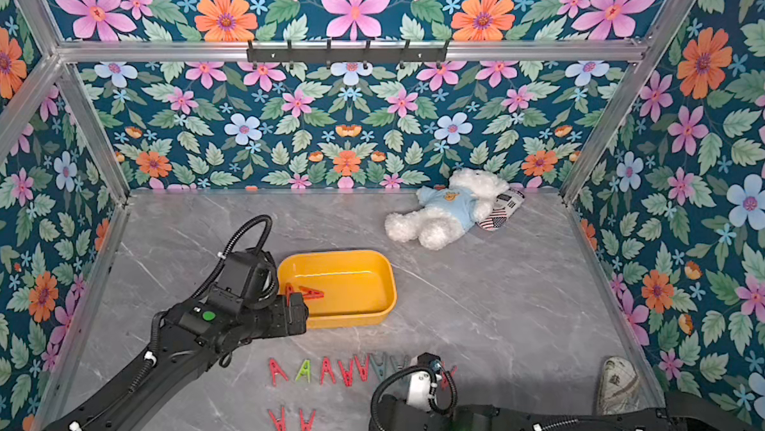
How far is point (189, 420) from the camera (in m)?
0.87
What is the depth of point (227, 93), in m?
1.05
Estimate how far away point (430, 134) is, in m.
1.13
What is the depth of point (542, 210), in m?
1.20
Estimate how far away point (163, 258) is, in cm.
109.5
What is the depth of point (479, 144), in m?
1.16
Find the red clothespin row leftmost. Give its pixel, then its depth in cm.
(275, 368), 91.9 cm
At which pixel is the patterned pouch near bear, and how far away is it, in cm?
(506, 202), 115.9 cm
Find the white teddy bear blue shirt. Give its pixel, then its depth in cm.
(445, 213), 108.0 cm
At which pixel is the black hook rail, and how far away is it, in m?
(291, 54), 0.938 m
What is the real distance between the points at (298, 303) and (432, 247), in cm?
37.9
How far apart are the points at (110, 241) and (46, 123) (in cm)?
33.0
